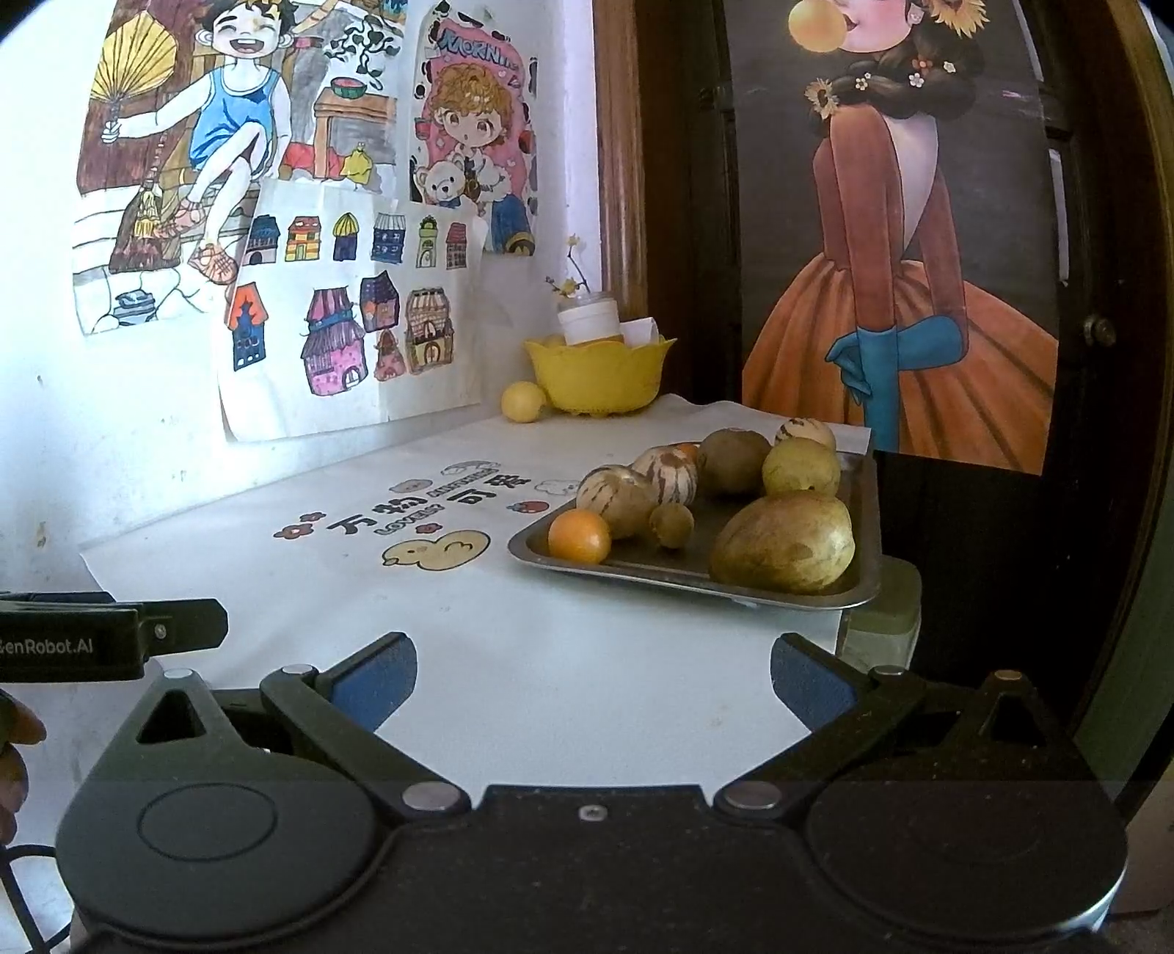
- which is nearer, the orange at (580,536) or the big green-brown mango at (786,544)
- the big green-brown mango
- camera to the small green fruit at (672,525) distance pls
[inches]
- approximately 12.6 inches
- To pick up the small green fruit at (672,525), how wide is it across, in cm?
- approximately 2.6 centimeters
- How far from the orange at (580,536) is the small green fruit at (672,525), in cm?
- approximately 5.8 centimeters
